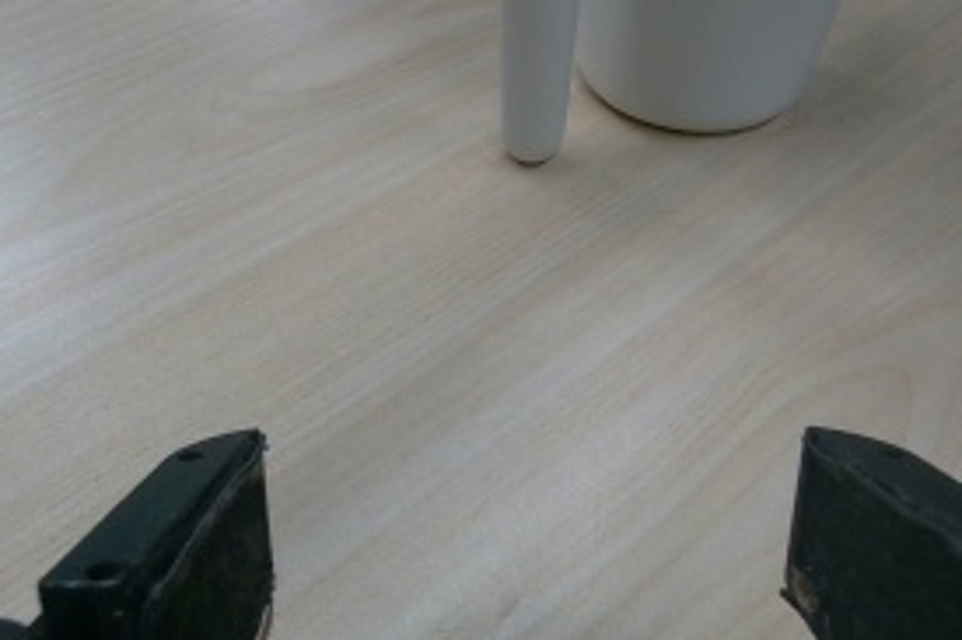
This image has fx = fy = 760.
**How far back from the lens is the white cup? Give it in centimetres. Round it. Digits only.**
21

